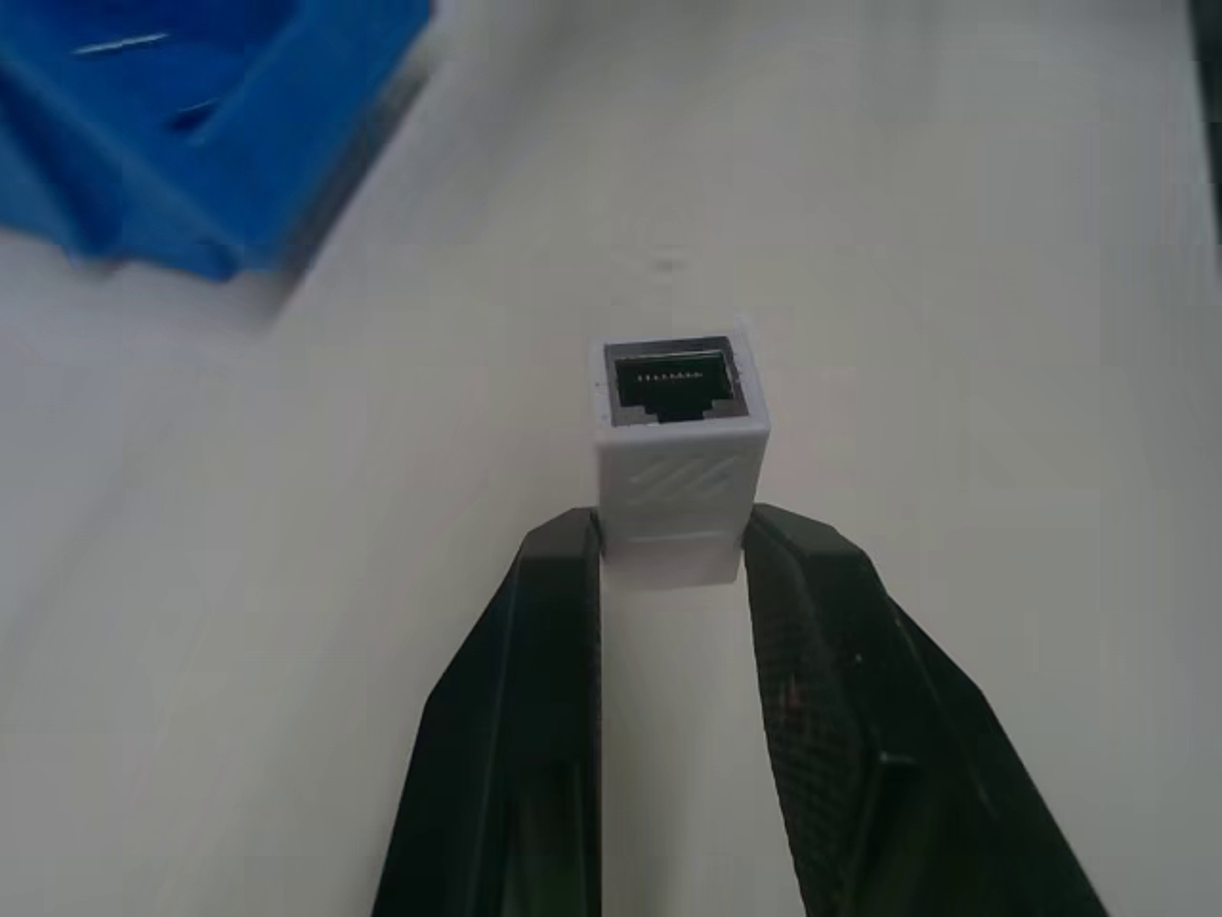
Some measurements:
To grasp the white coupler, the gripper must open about 1.9 centimetres.
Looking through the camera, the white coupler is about 8.3 centimetres away.
